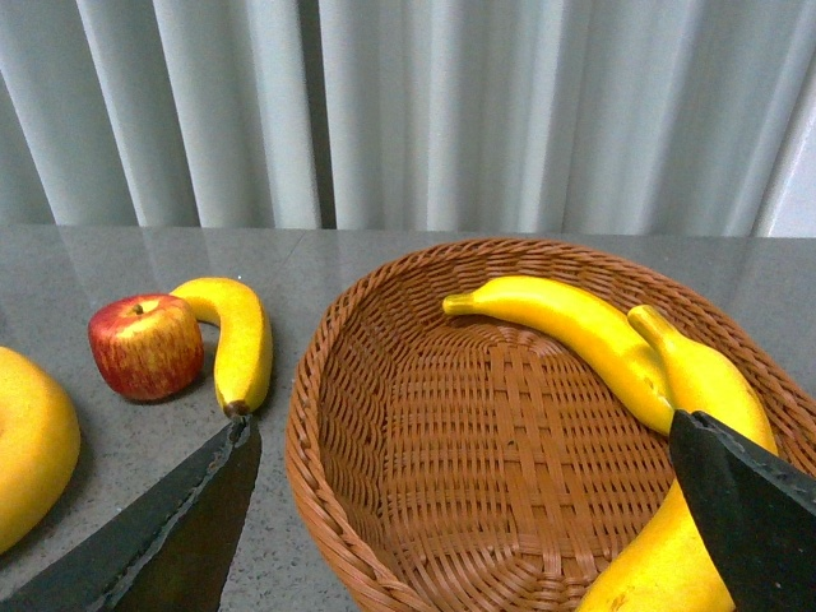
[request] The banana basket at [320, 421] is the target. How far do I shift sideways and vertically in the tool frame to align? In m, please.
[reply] left: 0.052 m, then down: 0.103 m
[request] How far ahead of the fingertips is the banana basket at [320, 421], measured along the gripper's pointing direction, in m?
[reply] roughly 0.114 m
